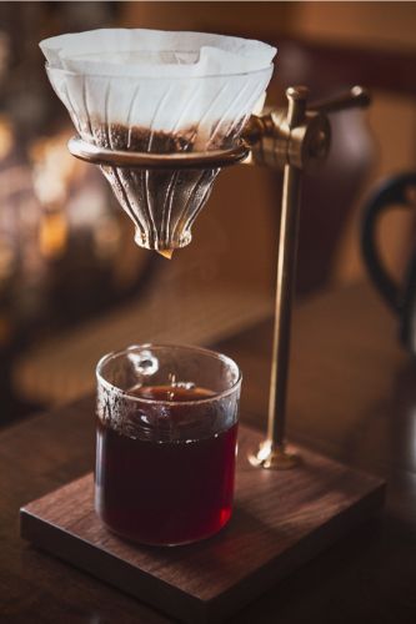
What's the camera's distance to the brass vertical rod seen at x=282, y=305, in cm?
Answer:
97.3 cm
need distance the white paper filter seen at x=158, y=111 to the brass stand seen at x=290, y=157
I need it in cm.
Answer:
13.8 cm
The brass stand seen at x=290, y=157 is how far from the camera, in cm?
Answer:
94.2 cm
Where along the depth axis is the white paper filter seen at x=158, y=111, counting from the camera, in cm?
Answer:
82.1 cm
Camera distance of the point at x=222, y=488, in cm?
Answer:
90.3 cm
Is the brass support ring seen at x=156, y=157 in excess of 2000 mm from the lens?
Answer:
No
